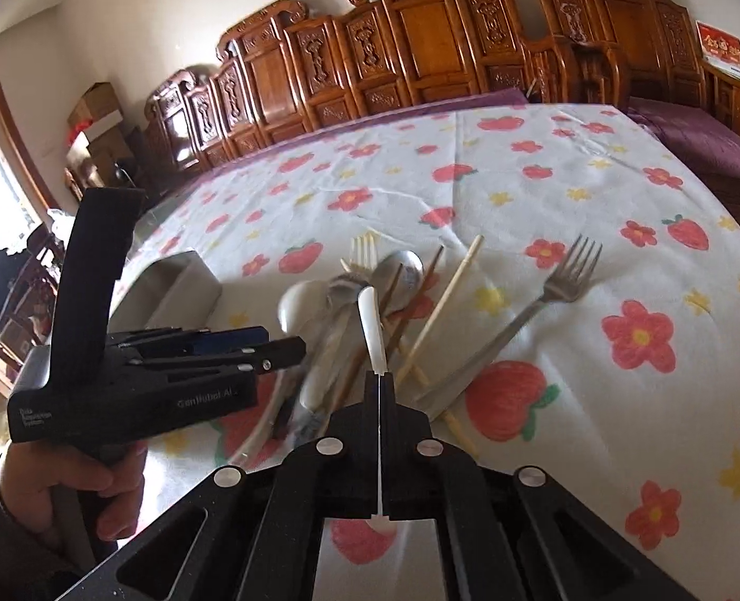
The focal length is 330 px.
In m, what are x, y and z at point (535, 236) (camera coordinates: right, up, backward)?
(0.135, 0.052, -0.237)

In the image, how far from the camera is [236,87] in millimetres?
1213

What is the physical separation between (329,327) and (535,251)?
0.546 ft

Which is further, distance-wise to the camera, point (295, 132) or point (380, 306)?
point (295, 132)

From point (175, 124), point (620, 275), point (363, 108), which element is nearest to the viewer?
point (620, 275)

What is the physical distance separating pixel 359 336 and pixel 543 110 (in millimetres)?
525

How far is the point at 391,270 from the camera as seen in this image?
243mm

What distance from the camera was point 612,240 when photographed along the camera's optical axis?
8.12 inches

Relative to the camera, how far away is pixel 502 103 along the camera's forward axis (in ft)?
2.68

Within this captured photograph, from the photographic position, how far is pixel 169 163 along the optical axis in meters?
1.57

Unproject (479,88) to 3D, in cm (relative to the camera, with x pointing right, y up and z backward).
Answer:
(39.4, 77.4, -95.3)

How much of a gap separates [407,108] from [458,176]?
909 millimetres

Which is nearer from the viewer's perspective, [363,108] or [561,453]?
[561,453]

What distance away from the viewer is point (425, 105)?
1010mm

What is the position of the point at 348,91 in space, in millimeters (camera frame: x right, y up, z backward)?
(-90, 835, -1108)

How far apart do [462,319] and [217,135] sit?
1688 mm

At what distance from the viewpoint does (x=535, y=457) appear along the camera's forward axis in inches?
5.21

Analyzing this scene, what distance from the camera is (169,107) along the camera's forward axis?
1.35m

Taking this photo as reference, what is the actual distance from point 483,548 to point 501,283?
7.74 inches

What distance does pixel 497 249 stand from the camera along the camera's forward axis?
0.793ft

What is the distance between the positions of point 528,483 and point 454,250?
21.5 centimetres

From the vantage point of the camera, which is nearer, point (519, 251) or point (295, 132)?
point (519, 251)

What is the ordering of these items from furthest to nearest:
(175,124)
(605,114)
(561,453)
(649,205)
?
(175,124)
(605,114)
(649,205)
(561,453)
